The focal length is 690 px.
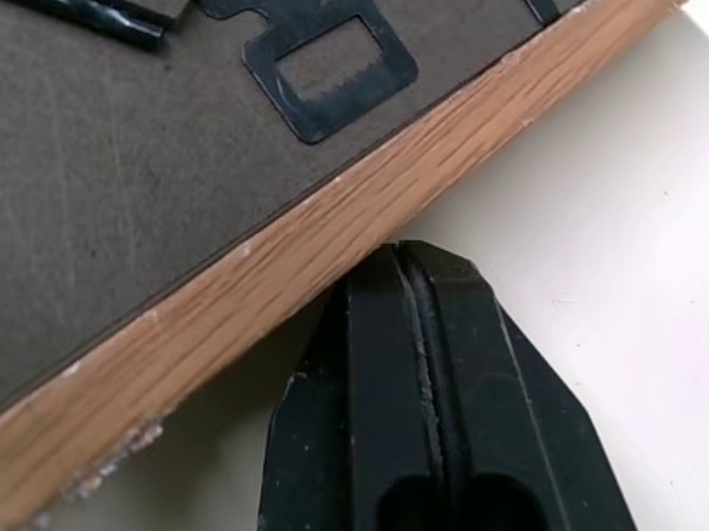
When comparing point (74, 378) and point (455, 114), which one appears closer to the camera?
point (74, 378)

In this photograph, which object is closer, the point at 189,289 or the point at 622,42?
the point at 189,289

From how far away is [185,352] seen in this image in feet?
0.23

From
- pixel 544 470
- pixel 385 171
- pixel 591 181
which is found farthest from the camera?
pixel 591 181

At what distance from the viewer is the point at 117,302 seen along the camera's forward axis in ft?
0.23

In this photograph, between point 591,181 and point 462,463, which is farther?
point 591,181

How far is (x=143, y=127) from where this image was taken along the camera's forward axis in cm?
7.8

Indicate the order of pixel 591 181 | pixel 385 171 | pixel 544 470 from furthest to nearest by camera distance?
pixel 591 181, pixel 385 171, pixel 544 470

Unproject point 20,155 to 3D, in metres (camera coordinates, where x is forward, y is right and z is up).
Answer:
(0.073, -0.036, 0.012)

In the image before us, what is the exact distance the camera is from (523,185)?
0.12m

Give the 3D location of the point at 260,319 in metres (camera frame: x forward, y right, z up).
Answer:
(0.075, -0.010, -0.006)

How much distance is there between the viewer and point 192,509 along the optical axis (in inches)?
3.49

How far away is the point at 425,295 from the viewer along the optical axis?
77mm

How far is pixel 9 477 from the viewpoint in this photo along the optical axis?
63 mm

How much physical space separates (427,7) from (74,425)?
0.07m

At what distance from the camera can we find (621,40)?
0.11 m

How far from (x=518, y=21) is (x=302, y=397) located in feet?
0.22

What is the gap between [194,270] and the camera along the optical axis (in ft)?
0.24

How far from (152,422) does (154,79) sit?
40 mm

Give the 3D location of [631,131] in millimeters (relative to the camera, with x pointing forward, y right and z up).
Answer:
(131, 53, 26)

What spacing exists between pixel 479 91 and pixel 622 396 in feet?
0.18

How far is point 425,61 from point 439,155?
1.5 centimetres
